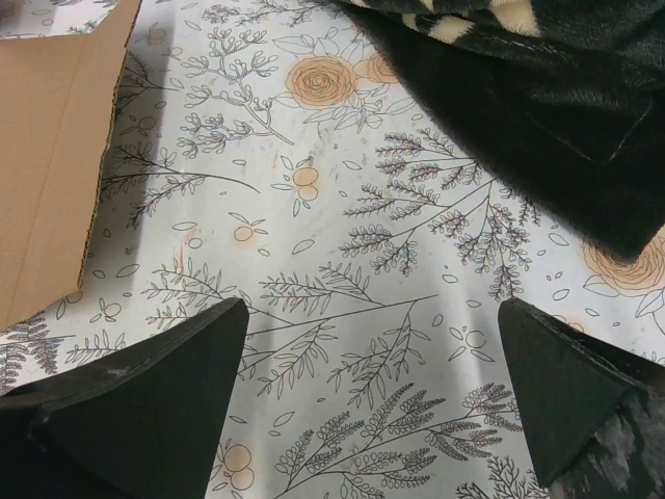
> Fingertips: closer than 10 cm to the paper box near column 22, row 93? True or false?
False.
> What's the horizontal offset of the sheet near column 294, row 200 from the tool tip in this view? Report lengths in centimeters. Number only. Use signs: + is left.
3.8
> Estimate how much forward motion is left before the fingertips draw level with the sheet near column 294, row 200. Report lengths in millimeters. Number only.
80
